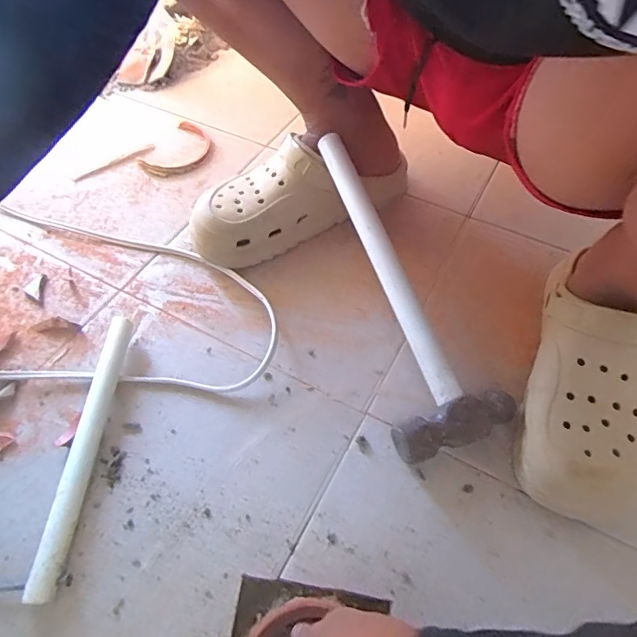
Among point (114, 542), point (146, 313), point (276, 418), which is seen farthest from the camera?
point (146, 313)

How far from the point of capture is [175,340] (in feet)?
1.531

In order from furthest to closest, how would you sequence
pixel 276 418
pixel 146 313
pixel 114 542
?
pixel 146 313
pixel 276 418
pixel 114 542

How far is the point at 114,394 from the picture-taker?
415 mm

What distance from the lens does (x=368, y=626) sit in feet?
0.808

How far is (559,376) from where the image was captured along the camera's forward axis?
1.247ft

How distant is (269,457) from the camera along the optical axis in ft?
1.304

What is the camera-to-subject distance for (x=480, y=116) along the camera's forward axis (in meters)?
0.376

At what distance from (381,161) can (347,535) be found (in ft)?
1.312

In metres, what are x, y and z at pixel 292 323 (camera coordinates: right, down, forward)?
(-0.027, 0.005, 0.478)

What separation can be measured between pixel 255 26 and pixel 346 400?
1.149ft

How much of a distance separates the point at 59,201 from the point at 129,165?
0.100 meters

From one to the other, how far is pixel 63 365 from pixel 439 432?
1.147ft

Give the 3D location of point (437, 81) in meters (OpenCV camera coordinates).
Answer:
(0.096, -0.190, 0.374)

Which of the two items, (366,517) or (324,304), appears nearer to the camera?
(366,517)

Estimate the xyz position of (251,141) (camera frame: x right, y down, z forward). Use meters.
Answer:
(-0.094, -0.248, 0.654)

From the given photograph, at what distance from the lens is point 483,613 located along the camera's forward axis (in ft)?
1.072

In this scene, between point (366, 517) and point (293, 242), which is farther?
point (293, 242)

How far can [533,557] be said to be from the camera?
35.0 cm

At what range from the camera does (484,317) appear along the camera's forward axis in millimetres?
486

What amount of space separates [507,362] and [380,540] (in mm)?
212

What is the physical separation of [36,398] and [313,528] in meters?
0.271

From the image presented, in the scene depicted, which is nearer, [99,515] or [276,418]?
[99,515]
